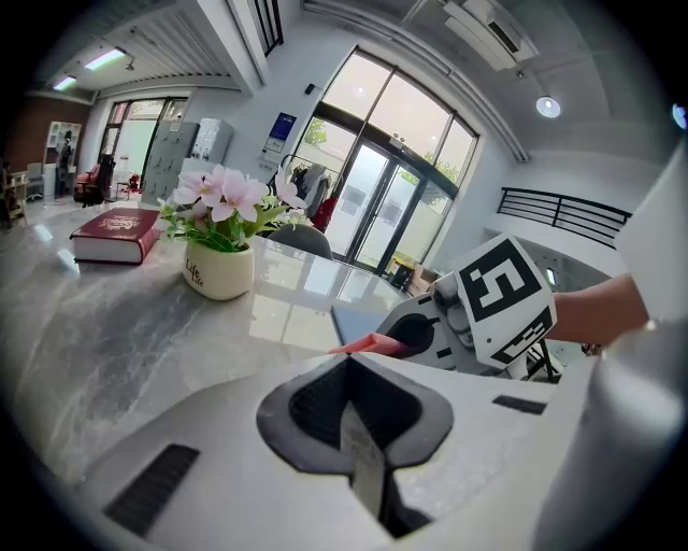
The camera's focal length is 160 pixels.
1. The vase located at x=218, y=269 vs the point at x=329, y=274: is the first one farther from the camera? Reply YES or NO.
NO
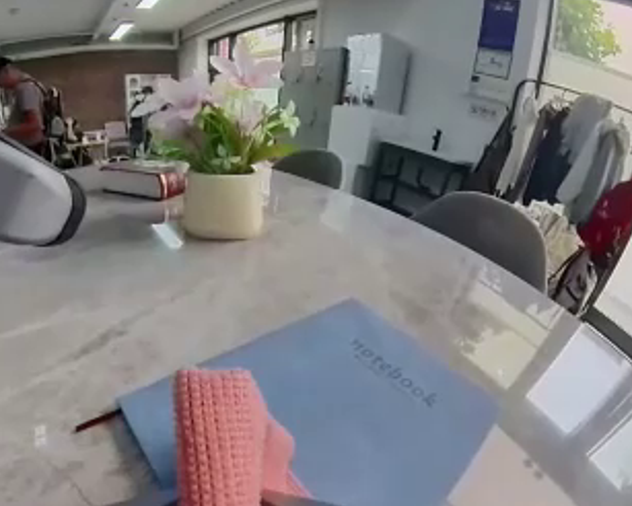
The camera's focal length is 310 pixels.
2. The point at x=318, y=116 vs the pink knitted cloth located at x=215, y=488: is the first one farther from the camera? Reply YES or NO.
YES
